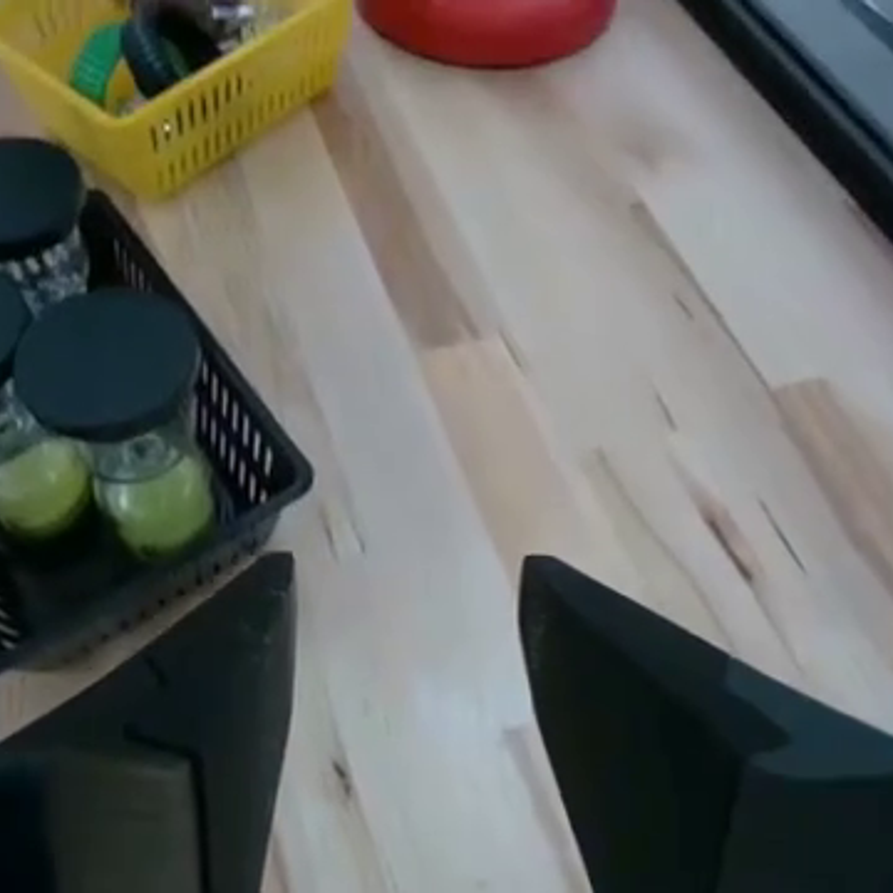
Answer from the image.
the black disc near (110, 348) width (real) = 5 centimetres.
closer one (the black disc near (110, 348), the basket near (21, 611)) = The black disc.
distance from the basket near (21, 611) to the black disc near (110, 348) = 12 centimetres.
